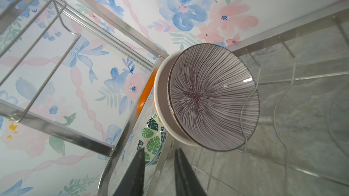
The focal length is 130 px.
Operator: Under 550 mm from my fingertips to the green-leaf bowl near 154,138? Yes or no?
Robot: yes
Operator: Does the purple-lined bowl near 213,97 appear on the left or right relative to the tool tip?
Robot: right
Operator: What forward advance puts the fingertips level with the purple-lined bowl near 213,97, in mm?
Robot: 95 mm
